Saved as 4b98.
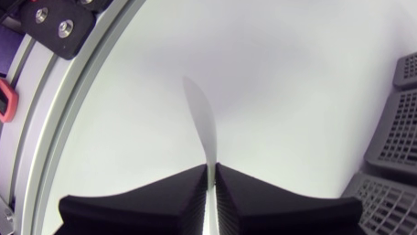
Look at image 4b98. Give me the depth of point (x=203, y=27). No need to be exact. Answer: 17 cm
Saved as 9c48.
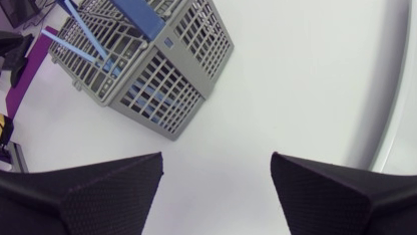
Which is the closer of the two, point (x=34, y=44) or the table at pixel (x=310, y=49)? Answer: the table at pixel (x=310, y=49)
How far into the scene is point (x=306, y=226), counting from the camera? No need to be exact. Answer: 8 cm
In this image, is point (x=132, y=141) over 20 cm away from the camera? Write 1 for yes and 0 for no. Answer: 1
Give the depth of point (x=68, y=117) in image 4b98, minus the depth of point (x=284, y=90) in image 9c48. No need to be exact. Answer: -9 cm
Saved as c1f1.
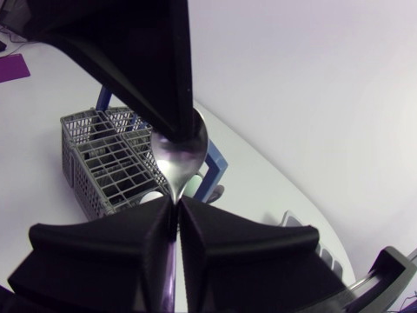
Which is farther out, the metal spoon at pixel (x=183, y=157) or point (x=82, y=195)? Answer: point (x=82, y=195)
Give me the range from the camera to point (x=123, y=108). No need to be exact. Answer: 31 cm
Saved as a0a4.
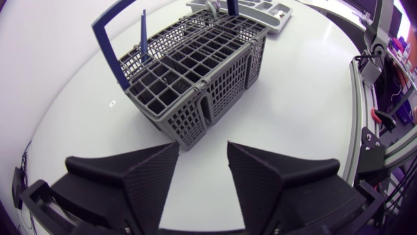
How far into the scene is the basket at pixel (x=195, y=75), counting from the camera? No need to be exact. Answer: 16 cm
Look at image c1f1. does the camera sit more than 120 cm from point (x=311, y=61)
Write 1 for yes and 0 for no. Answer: 0
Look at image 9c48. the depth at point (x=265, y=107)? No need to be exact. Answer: 24 cm
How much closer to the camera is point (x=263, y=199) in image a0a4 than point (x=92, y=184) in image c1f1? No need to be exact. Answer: 14 cm
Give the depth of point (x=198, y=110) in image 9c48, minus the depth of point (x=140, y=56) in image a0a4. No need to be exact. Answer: 8 cm
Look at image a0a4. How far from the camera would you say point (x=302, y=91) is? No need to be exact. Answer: 26 cm
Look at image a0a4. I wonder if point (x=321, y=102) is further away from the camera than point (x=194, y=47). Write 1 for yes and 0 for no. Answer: 1
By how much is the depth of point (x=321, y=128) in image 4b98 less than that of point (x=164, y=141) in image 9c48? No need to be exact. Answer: 11 cm
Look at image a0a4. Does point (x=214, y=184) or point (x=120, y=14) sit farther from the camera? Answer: point (x=120, y=14)
